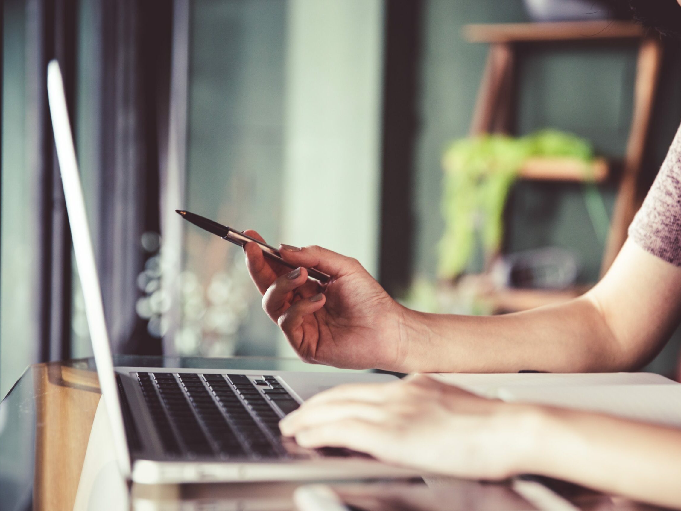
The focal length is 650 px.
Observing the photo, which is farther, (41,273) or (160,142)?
(160,142)

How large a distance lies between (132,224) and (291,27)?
1094 millimetres

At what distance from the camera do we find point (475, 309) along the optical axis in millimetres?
2439

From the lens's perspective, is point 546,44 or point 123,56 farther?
point 546,44

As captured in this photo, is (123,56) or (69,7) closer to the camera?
(69,7)

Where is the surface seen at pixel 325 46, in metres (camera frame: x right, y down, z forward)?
(-0.06, -0.87, 2.71)

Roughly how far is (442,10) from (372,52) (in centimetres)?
41

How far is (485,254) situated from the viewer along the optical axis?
9.25ft

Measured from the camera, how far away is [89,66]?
1.83 m

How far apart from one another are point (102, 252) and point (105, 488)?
170 cm

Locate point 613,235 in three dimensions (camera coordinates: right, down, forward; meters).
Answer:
(1.03, -0.08, 2.45)

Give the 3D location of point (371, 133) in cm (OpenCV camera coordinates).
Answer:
(13, -51, 271)

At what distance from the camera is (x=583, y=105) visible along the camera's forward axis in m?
2.71

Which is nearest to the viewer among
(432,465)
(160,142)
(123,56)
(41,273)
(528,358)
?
(432,465)

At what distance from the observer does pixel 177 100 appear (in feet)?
8.67

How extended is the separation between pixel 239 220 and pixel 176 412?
2.27 meters

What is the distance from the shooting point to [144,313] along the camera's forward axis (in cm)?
246

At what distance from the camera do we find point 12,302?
1.41m

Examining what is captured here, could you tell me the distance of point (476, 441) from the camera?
42 centimetres

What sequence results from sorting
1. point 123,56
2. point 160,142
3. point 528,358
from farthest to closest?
point 160,142
point 123,56
point 528,358

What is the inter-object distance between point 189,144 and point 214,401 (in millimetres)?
2274

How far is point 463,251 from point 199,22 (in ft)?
4.71

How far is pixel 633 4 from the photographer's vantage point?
0.98m
